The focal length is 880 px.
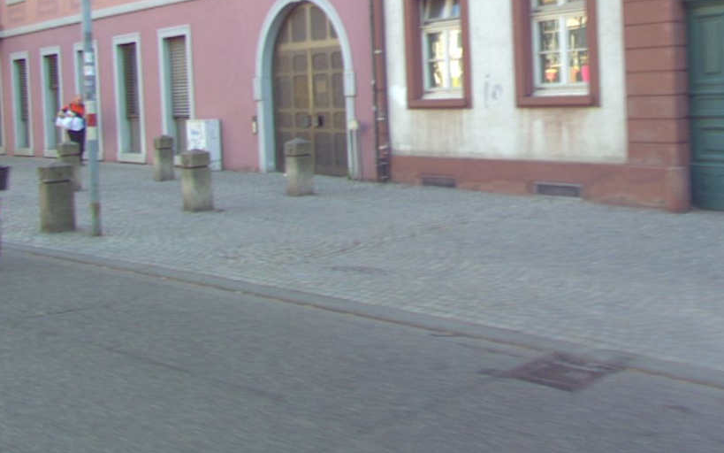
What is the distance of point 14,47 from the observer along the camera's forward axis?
2724 centimetres

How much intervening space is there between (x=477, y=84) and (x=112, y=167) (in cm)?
1276

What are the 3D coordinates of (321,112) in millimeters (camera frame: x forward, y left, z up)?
(15908, 711, 1980)

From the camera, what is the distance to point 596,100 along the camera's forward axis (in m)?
10.7

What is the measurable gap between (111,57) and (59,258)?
1323cm

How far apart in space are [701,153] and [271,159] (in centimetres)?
937

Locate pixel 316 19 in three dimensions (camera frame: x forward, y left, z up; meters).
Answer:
(15.76, 0.81, 3.59)

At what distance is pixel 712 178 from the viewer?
9766 millimetres

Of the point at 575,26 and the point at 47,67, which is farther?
the point at 47,67

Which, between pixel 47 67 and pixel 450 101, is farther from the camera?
pixel 47 67

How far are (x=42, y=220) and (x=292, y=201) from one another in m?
3.37

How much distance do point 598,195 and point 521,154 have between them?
145 centimetres

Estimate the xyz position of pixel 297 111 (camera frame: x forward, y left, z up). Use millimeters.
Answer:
(16735, 1191, 2113)

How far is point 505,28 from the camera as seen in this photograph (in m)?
11.9

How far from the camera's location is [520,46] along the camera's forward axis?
458 inches

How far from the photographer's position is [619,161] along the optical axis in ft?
34.9

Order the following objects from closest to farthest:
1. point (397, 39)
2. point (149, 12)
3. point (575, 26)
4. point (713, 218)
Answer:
point (713, 218)
point (575, 26)
point (397, 39)
point (149, 12)

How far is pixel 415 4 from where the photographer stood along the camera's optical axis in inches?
529

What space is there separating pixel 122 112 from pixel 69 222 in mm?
11419

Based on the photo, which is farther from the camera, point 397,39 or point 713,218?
point 397,39

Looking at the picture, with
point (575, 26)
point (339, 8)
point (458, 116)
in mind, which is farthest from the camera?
point (339, 8)

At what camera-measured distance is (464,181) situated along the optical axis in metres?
12.9

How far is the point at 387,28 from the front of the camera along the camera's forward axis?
1392 cm
